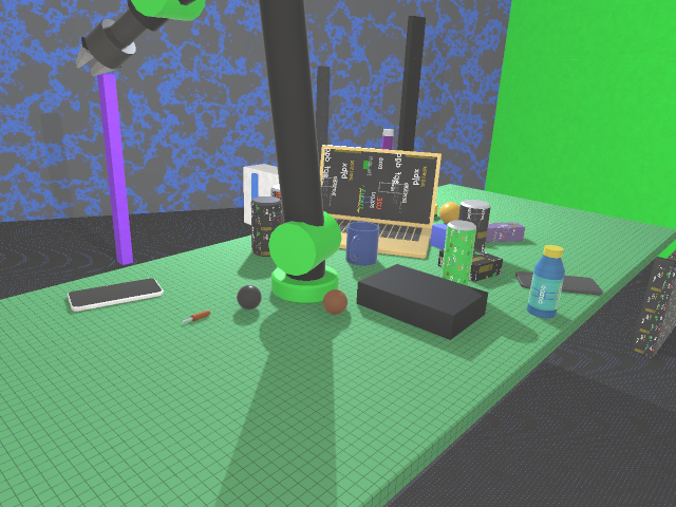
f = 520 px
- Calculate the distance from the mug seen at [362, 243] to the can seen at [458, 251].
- 21.9 cm
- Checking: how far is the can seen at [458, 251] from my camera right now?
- 97.2 cm
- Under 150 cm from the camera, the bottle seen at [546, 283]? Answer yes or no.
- yes
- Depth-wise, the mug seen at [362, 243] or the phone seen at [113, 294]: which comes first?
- the phone
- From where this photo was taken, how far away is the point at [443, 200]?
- 170.6 cm
